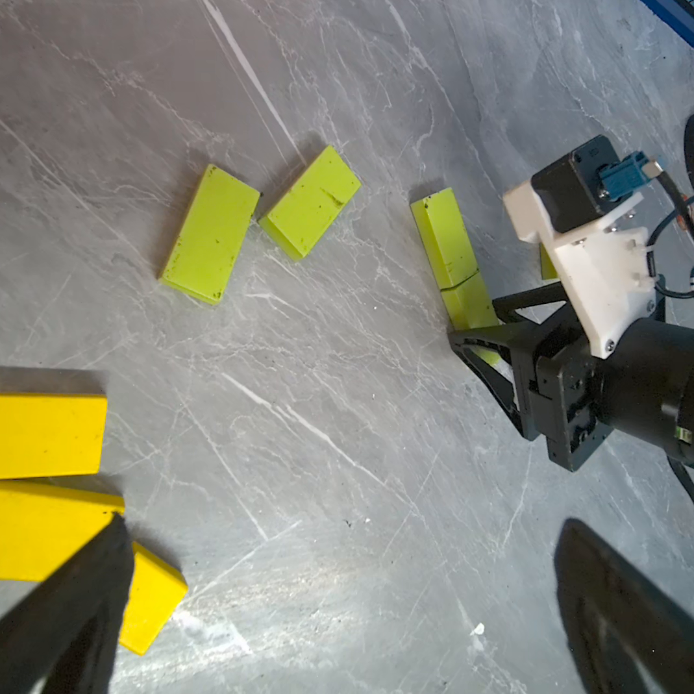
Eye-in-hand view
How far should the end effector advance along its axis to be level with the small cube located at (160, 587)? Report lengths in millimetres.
The small cube located at (160, 587): 56 millimetres.
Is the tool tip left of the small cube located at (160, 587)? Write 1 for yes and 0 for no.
0
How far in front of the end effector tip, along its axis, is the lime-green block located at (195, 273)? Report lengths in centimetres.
Still 13.1 centimetres.
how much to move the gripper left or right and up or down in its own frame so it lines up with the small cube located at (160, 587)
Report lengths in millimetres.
The gripper should go 82 millimetres to the left and 105 millimetres down.
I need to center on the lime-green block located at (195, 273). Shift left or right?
Confirmed: left.
